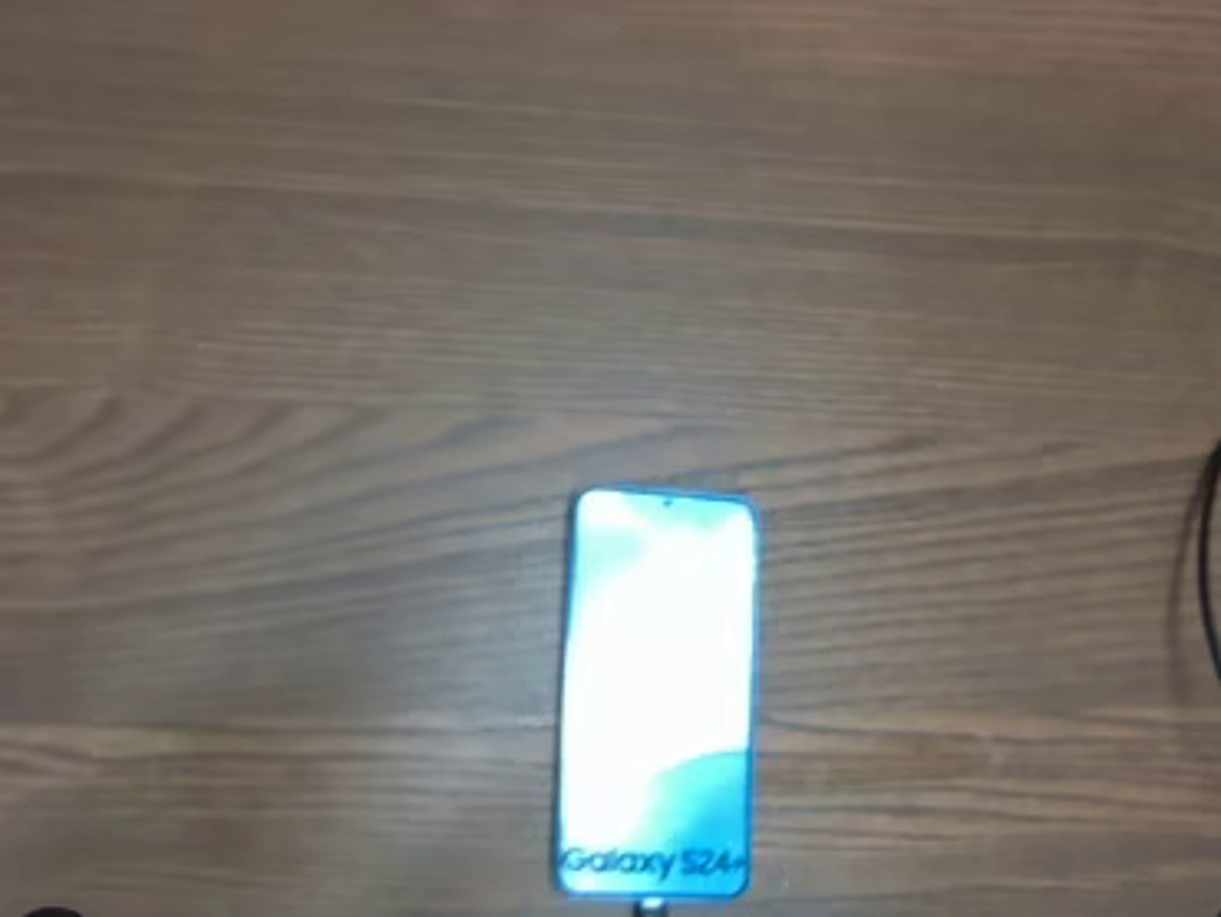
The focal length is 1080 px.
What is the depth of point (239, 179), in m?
0.42
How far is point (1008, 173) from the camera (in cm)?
49.5
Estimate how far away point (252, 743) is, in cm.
39.3
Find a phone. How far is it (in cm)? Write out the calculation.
Pixel: (661, 631)
Opposite edges: (650, 896), (666, 488)
Apparent size = sqrt((666 - 650)^2 + (896 - 488)^2) = 408 px
Physical size ≈ 15.8 cm
Depth = focal length * physical size / apparent size = 1080 * 15.8 / 408 = 41.8 cm
